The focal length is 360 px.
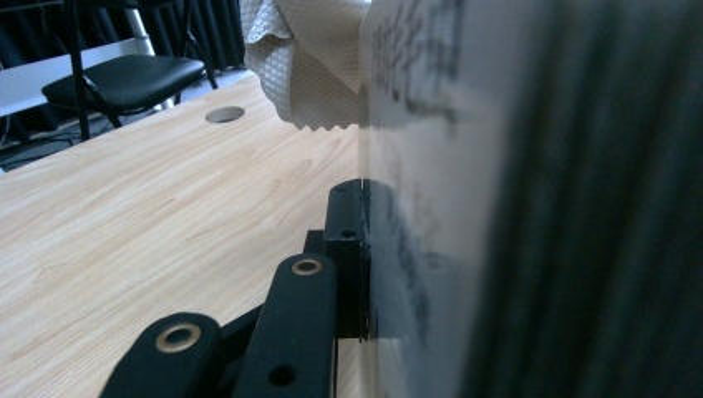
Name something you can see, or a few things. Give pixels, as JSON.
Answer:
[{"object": "board", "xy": [440, 166]}, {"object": "cloth", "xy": [307, 57]}]

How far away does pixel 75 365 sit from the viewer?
0.203m

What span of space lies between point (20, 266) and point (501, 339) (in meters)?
0.348

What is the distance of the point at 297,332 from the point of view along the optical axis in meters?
0.064

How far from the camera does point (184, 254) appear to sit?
0.268 metres

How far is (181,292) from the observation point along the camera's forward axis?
24.0cm

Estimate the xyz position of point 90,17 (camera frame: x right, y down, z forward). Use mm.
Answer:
(-1198, -837, 1638)

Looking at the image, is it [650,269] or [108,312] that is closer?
[650,269]

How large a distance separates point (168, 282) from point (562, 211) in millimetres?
263

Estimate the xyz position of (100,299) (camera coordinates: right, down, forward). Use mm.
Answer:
(-167, 66, 238)

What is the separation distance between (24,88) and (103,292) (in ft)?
5.531

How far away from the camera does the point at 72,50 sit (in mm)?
857

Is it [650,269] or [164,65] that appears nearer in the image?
[650,269]

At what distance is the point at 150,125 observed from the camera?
17.52 inches

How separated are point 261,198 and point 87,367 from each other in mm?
166

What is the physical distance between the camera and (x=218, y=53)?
2.227m

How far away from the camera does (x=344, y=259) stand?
0.094m

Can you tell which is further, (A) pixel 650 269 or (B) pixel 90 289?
(B) pixel 90 289
